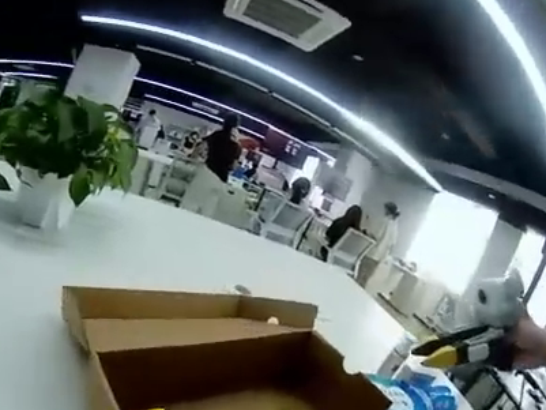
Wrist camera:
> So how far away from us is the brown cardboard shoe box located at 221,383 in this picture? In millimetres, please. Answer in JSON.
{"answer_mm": 276}
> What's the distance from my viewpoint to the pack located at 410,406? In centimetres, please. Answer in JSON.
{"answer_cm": 35.5}
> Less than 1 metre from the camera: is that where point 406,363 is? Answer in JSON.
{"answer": true}
